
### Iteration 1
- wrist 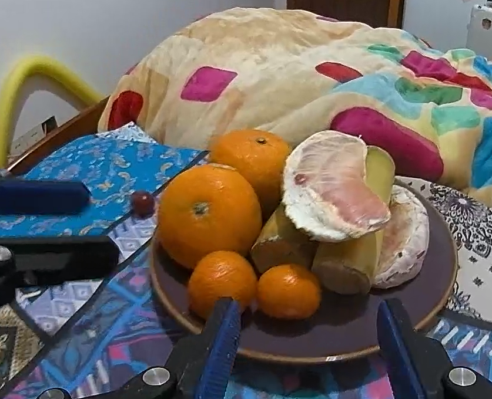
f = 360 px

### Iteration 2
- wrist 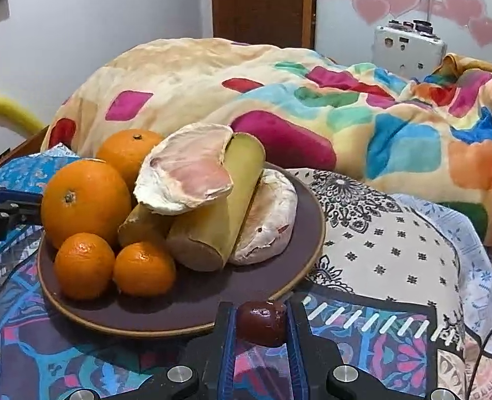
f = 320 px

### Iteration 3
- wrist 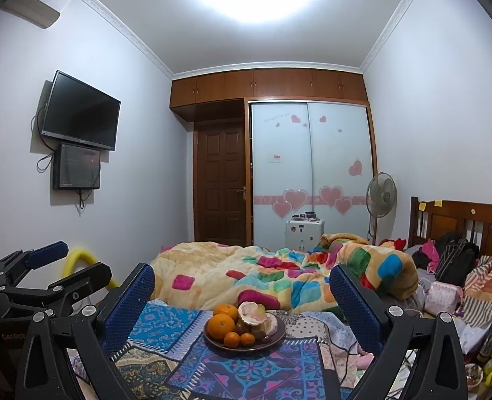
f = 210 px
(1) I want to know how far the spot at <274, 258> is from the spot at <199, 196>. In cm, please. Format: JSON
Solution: {"value_cm": 209.5}
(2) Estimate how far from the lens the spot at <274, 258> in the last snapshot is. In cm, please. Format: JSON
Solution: {"value_cm": 122.9}
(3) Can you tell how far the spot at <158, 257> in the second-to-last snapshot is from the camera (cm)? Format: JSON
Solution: {"value_cm": 15.3}
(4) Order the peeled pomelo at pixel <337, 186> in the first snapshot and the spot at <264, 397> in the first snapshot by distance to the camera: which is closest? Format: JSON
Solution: {"value": "spot at <264, 397> in the first snapshot"}
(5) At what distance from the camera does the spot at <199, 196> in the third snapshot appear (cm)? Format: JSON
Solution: {"value_cm": 309.5}
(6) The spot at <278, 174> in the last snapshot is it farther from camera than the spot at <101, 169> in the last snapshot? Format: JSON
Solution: {"value": true}
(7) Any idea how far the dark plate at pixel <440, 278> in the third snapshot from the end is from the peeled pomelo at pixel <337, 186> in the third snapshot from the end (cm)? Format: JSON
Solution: {"value_cm": 8.1}
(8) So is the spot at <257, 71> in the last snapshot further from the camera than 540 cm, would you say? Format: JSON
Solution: {"value": false}
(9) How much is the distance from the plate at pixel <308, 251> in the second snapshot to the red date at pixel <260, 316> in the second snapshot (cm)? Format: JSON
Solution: {"value_cm": 7.2}
